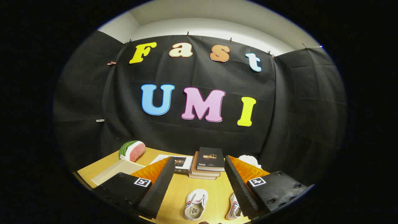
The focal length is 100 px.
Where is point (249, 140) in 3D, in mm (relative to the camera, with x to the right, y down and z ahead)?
(493, 284, 938)

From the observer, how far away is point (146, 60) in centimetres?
80.5

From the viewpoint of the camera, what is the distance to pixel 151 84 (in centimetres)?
84.3

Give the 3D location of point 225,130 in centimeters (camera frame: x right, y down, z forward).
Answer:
(22.4, 15.1, 91.7)

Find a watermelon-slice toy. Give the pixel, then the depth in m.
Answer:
[133, 151], 0.546 m

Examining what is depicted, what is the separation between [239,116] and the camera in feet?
2.973

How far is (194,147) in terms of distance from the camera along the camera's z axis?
0.925m

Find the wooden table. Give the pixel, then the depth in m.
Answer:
(187, 186), 0.424 m

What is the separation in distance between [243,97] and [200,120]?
1.539ft

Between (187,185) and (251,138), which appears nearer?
(187,185)

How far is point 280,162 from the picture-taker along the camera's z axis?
72.5 cm

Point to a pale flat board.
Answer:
(118, 167)

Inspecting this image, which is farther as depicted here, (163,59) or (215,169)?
(163,59)

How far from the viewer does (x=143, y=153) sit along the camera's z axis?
69.6cm

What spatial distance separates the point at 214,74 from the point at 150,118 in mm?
759

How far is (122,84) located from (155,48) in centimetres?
56.4

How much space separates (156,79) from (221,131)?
2.738 feet

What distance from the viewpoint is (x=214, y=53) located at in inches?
32.53

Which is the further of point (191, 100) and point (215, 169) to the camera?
point (191, 100)

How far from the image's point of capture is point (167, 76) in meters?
0.844
